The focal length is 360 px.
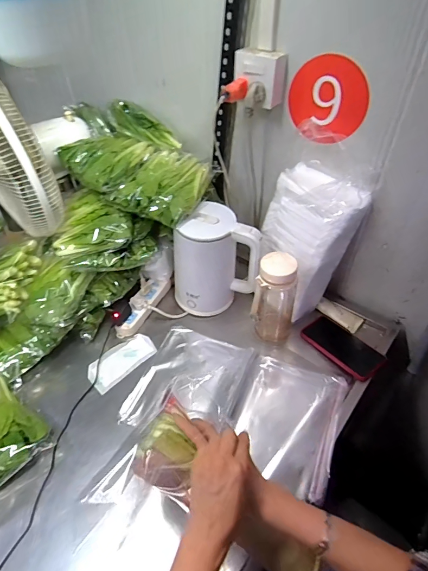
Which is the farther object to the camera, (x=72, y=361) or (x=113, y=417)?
(x=72, y=361)

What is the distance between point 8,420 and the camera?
2.075 ft

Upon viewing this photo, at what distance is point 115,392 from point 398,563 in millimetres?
513

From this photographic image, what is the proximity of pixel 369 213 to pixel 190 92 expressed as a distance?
0.448 metres

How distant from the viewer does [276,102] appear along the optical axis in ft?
2.171

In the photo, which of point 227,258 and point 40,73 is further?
point 40,73

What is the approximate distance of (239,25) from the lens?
24.53 inches

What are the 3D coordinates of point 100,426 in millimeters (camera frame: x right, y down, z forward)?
(-217, 268, 684)

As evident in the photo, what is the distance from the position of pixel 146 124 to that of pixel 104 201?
0.643 ft

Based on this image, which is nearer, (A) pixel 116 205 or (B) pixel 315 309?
(A) pixel 116 205

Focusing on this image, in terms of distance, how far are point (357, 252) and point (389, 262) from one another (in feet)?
0.204

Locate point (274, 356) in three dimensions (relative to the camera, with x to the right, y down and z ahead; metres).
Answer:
(0.132, 0.157, 0.822)

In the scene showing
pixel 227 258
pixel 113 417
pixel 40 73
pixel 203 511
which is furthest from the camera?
pixel 40 73

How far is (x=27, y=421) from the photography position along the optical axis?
2.123 ft

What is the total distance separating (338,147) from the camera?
0.641 meters

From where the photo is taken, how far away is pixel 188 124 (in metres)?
0.828

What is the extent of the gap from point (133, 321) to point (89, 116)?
50.2 cm

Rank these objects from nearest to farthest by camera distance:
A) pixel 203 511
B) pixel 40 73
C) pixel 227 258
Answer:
pixel 203 511 < pixel 227 258 < pixel 40 73

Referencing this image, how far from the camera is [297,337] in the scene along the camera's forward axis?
822mm

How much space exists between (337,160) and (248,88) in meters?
0.204

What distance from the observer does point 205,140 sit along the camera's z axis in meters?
0.817

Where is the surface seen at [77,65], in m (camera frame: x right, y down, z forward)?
(-0.386, -0.618, 0.979)

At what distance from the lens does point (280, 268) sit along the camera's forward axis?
66.9 centimetres
